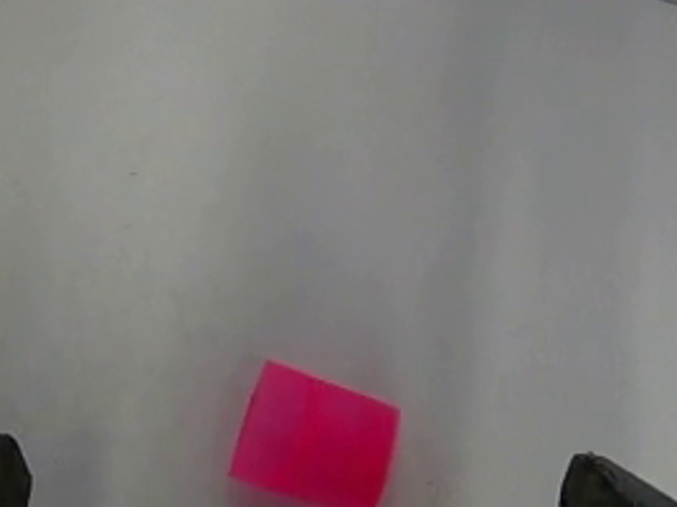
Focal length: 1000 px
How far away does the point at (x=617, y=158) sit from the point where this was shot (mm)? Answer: 266 millimetres
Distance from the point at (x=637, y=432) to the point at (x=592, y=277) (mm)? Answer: 40 millimetres
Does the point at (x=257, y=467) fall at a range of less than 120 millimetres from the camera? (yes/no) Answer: no
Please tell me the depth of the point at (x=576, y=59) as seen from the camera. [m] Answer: 0.277 metres
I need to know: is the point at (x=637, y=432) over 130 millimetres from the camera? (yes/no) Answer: yes
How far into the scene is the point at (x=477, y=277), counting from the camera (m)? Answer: 0.240 metres
